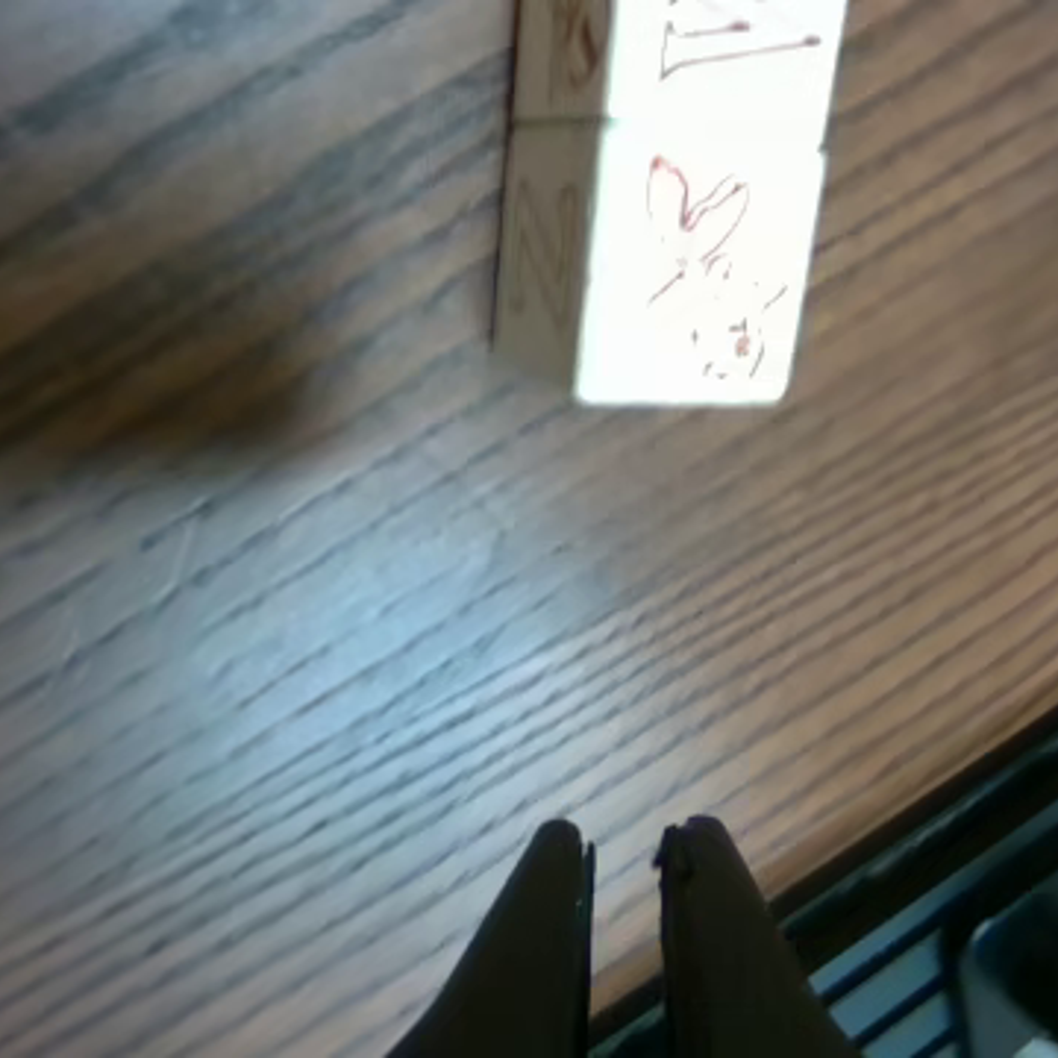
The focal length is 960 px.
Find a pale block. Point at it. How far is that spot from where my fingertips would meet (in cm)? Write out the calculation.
Where the fingertips would meet: at (601, 868), depth ≈ 9.5 cm
Pale block: at (656, 221), depth ≈ 10.6 cm
Forward = object depth - fingertip depth = 10.6 - 9.5 = 1.1 cm
Right of the fingertips ≈ 0.6 cm
Down from the fingertips ≈ -6.8 cm
Distance = sqrt(forward^2 + right^2 + down^2) = sqrt(1.1^2 + 0.6^2 + (-6.8)^2) = 6.9 cm
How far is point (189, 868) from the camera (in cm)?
14.0
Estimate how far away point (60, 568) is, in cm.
11.8
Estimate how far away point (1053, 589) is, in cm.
20.7
